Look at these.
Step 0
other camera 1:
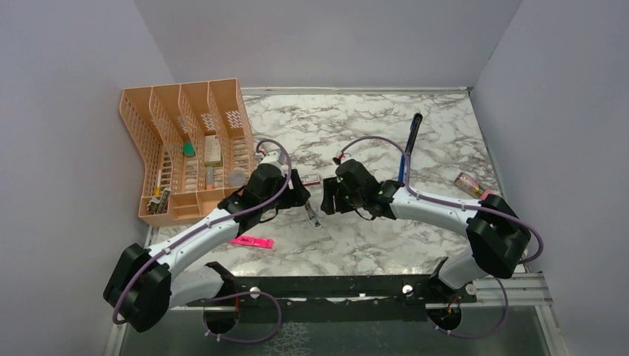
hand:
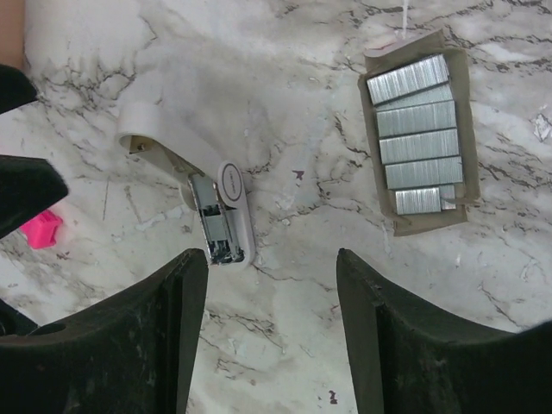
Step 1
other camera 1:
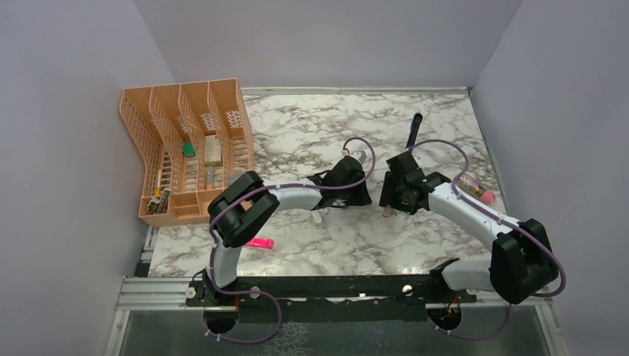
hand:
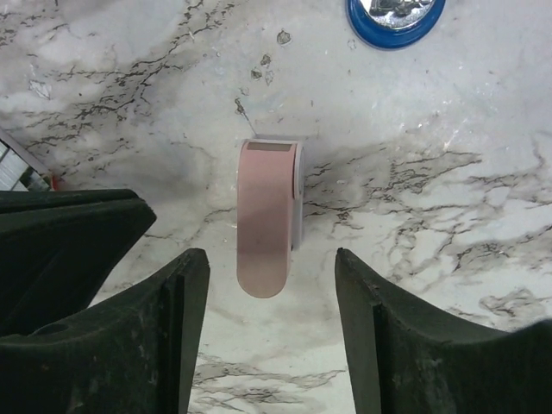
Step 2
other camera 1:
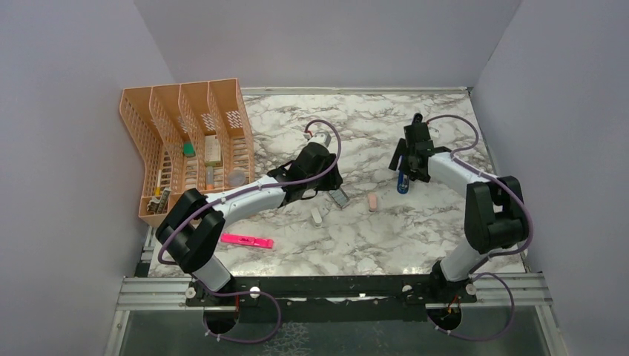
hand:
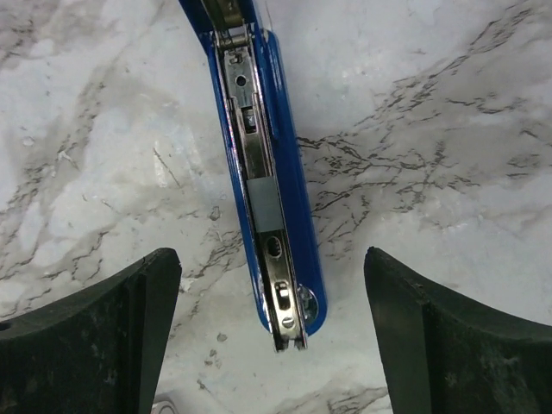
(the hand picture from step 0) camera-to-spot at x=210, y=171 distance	19.1 cm
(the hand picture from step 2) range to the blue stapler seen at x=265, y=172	15.5 cm
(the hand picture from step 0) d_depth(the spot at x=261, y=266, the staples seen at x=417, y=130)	5.2 cm
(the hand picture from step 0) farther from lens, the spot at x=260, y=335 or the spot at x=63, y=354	the spot at x=260, y=335
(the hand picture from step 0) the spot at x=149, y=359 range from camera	8.7 cm
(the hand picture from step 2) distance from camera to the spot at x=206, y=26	14.8 cm
